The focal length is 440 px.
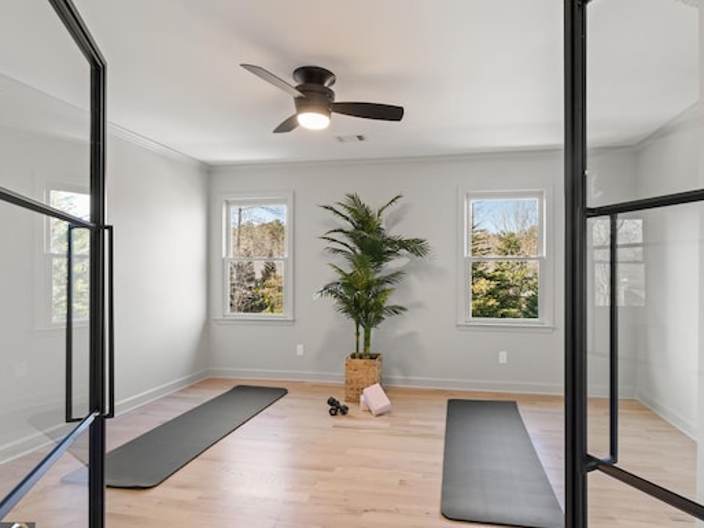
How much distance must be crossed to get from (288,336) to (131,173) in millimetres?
2412

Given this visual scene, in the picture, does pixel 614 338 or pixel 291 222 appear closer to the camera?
pixel 614 338

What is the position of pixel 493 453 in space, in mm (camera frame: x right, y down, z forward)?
(1025, 1365, 3114)

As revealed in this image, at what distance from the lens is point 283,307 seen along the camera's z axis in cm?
540

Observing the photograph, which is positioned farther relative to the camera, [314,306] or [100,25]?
[314,306]

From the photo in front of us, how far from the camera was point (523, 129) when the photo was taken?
3.86m

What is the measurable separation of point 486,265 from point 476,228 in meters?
0.43

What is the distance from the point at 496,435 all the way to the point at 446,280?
1.86m

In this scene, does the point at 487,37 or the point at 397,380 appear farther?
the point at 397,380

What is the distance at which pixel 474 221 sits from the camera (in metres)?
4.89

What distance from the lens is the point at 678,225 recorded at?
0.95m

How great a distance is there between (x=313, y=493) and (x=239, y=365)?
3.10 meters

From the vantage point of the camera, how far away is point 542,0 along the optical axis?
1952 millimetres

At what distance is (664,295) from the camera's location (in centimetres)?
98

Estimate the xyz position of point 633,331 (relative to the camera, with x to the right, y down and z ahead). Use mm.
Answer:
(707, 169, 1051)

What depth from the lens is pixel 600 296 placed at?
108 centimetres

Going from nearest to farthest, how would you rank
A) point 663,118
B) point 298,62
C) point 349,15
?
point 663,118
point 349,15
point 298,62

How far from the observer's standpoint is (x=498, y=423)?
373 cm

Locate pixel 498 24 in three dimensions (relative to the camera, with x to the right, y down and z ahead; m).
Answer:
(0.75, -1.22, 2.16)

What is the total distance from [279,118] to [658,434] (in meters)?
3.45

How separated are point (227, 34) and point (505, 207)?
3.44 meters

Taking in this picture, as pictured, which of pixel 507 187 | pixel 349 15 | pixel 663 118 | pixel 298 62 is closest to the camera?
pixel 663 118

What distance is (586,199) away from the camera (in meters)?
1.08
